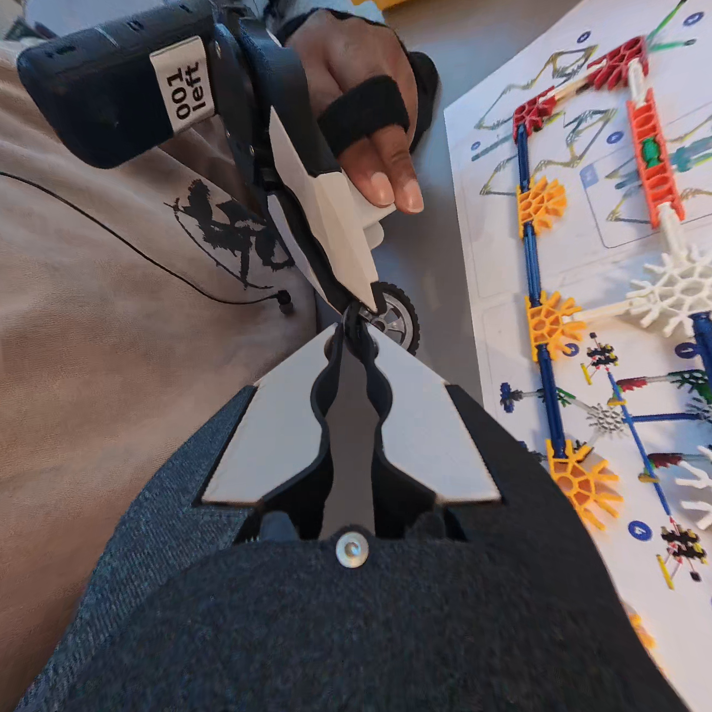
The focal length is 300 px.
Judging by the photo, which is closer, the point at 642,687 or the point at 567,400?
the point at 642,687

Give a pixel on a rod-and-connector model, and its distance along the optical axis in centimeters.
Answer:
(533, 270), 16.3 centimeters

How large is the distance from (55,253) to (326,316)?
0.610 ft

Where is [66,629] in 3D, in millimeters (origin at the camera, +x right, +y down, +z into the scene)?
(-157, 149, 162)

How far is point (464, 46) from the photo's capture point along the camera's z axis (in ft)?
0.840

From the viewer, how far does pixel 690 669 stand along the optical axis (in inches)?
3.96

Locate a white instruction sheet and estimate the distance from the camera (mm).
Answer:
(501, 269), 182 mm

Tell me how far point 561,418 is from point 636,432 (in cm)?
2.6

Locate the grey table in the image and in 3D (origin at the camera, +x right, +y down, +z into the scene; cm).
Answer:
(431, 250), at (5.6, -7.8, 22.1)

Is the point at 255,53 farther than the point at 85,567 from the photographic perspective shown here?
No

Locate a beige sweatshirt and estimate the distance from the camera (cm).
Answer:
(115, 308), 19.1 cm

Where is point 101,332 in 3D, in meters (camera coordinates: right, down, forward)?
(-0.155, -0.015, 0.182)

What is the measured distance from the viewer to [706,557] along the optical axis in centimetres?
10.5

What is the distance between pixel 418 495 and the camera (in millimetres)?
66

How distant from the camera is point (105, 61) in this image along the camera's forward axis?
0.420 ft

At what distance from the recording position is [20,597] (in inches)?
5.71

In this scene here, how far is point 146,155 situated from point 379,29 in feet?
0.658

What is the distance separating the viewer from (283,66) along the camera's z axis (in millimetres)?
121

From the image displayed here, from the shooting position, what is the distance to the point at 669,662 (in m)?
0.104

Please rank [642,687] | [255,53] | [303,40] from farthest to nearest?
[303,40] → [255,53] → [642,687]

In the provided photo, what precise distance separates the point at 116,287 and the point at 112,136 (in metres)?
0.087
